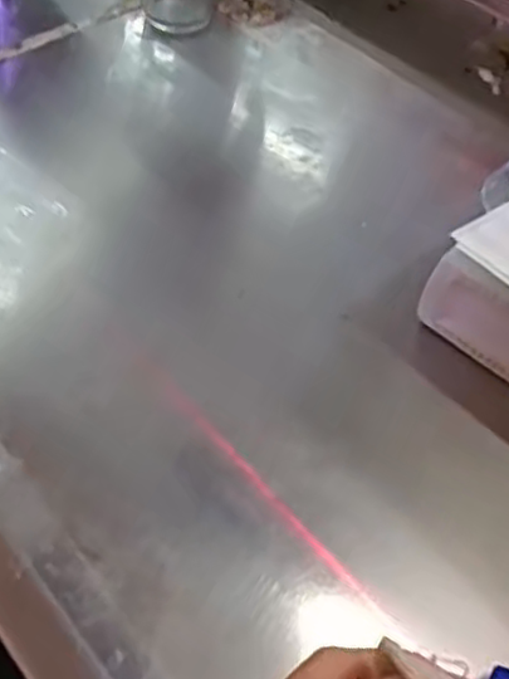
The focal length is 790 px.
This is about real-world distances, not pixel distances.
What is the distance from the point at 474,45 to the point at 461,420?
0.295 meters

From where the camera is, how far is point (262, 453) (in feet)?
1.213

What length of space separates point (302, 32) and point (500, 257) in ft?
0.971

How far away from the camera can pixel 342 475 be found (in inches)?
14.74

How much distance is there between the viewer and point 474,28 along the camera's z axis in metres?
0.560

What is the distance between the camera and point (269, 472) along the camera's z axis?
36.4cm

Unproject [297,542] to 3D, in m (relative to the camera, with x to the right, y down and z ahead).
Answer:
(0.016, 0.084, 0.340)

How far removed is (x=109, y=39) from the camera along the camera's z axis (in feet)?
1.863

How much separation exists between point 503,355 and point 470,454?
0.050 m

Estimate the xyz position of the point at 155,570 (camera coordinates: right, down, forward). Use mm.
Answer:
(-42, 95, 329)

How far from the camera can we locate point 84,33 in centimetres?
56.0

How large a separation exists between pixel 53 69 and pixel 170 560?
377 mm

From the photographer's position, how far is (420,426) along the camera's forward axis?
1.309 feet

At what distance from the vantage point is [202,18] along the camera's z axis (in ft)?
1.901

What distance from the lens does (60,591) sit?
311mm

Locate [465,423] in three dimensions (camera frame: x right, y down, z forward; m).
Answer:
(0.098, 0.039, 0.402)

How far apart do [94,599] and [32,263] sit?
18.6cm

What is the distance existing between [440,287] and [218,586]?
0.589 ft
